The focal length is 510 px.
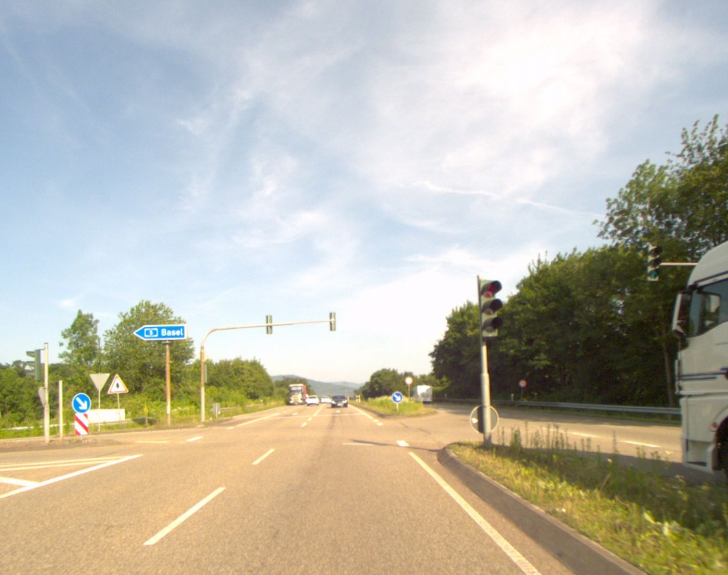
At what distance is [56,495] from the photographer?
332 inches

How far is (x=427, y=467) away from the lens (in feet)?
32.9

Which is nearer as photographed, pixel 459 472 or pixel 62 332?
pixel 459 472

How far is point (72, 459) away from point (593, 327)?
114 feet

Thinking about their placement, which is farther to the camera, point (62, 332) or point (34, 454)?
point (62, 332)

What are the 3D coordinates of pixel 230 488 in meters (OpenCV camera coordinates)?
(-2.40, 3.54, 8.40)

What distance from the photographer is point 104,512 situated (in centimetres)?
694

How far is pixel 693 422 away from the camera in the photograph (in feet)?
24.0

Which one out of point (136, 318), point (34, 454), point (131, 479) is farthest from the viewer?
point (136, 318)

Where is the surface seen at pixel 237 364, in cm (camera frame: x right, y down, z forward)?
(-1980, 1191, 7642)

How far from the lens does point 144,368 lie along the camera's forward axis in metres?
44.6

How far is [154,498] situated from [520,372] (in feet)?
160

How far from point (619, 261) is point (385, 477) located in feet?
86.3

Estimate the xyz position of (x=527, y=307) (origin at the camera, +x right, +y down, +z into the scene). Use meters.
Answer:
(14.69, 2.04, 47.60)

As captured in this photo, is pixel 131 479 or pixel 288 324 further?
pixel 288 324

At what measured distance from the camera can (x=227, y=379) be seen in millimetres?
75217

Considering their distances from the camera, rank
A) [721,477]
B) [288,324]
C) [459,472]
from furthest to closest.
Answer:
[288,324] → [459,472] → [721,477]

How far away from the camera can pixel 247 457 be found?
1294 cm

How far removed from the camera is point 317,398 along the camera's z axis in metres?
76.2

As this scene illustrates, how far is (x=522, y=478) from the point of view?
24.2 feet

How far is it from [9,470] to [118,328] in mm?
40552

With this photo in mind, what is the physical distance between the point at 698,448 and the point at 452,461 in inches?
164

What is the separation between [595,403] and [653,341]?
7.78 meters
